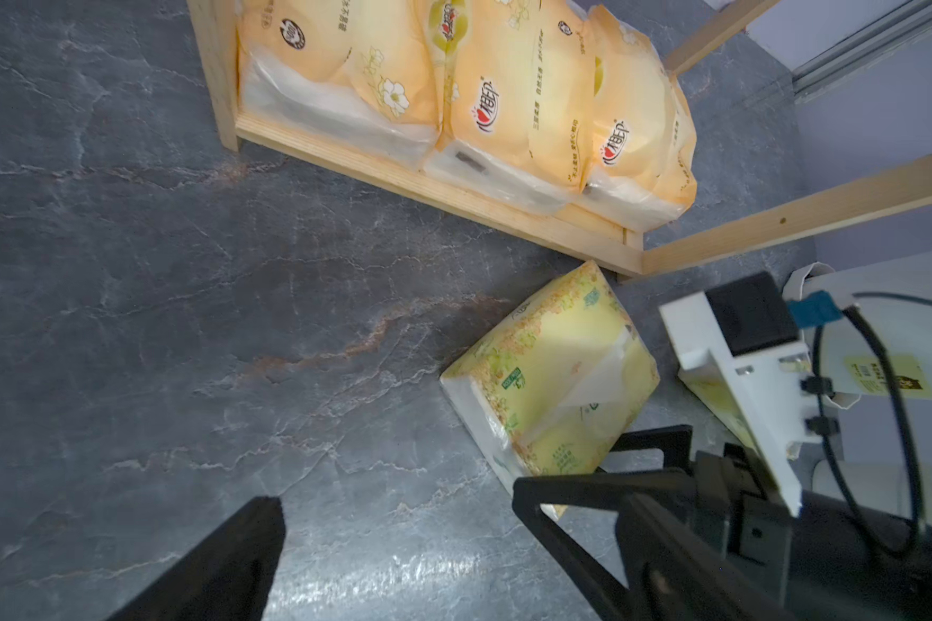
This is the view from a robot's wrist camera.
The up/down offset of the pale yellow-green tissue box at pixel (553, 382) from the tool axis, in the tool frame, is 4.1 centimeters down.
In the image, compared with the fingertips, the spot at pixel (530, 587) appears lower.
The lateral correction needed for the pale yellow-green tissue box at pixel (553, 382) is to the right.
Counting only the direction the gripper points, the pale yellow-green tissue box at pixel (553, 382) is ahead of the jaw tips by 10.8 centimeters.
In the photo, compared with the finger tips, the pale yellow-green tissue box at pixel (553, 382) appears higher.
